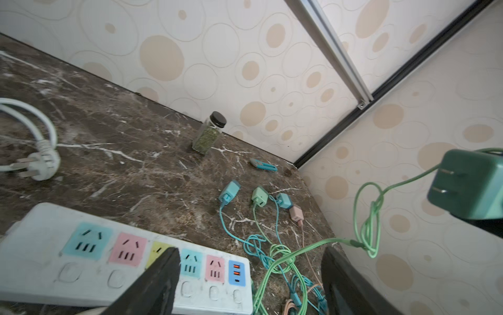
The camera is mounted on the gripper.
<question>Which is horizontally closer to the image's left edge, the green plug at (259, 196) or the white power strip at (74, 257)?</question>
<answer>The white power strip.</answer>
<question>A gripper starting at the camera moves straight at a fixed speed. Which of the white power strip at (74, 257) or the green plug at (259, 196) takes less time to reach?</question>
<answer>The white power strip.</answer>
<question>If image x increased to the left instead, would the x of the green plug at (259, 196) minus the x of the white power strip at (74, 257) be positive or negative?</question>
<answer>Negative.</answer>
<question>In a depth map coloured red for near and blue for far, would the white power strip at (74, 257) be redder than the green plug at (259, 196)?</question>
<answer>Yes.</answer>
